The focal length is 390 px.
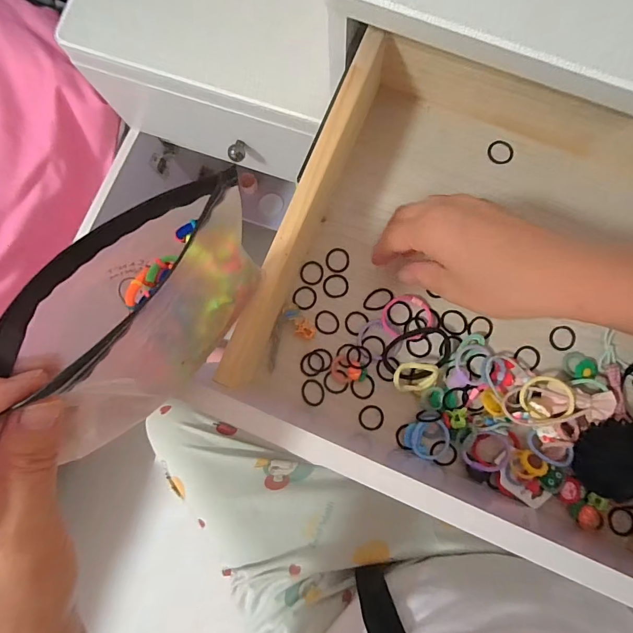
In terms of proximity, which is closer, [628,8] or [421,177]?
[421,177]

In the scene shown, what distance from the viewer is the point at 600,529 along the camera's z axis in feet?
0.97

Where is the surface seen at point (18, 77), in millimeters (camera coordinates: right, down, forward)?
(-377, -302, 488)

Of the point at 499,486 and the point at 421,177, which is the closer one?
the point at 499,486

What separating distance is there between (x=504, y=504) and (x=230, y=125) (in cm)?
60.0

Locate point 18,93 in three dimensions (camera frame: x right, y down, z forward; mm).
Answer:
(-379, -284, 491)

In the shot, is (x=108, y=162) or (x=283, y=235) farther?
(x=108, y=162)

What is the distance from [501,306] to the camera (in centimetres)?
21.8

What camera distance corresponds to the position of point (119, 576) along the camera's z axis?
0.88m

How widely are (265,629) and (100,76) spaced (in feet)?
2.22

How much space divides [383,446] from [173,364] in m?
0.20

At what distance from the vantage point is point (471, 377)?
0.31 m

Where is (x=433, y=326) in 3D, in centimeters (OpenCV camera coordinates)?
(9.7, 0.8, 32.0)

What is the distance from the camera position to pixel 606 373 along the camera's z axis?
0.30 metres

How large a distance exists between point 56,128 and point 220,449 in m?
0.47

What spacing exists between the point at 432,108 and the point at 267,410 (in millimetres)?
298

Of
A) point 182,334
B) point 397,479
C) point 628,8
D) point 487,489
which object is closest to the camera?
point 182,334

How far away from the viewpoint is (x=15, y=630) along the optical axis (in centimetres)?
14.8

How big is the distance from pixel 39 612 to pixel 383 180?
0.35 m

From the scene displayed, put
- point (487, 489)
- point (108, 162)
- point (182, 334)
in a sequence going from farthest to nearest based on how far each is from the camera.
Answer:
point (108, 162), point (487, 489), point (182, 334)

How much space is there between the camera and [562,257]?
20.0 centimetres

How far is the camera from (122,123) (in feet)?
1.80

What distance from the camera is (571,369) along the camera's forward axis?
0.31m
